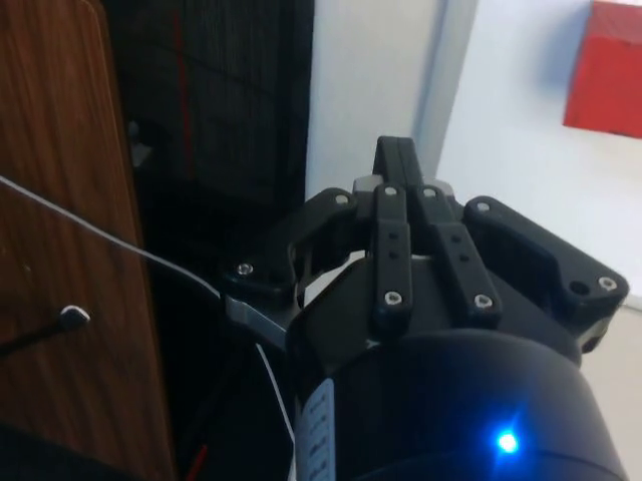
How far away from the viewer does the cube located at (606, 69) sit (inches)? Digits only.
11.7

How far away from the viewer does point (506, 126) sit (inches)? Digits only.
15.4

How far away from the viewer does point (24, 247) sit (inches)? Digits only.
28.7

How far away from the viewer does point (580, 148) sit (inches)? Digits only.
15.2

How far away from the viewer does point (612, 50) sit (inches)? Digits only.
11.5

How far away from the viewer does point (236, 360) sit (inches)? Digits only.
47.1

